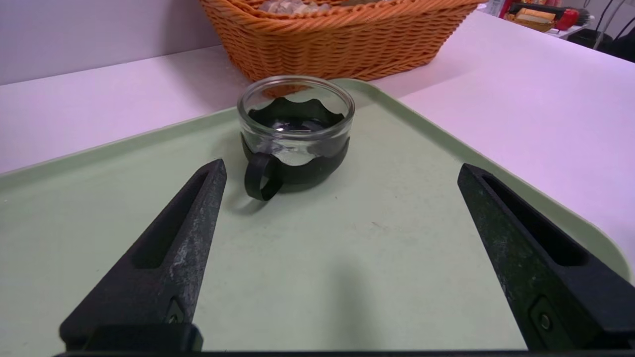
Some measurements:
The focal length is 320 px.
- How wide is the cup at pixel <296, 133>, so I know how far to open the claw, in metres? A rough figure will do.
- 0.07m
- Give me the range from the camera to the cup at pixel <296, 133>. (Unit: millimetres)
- 189mm
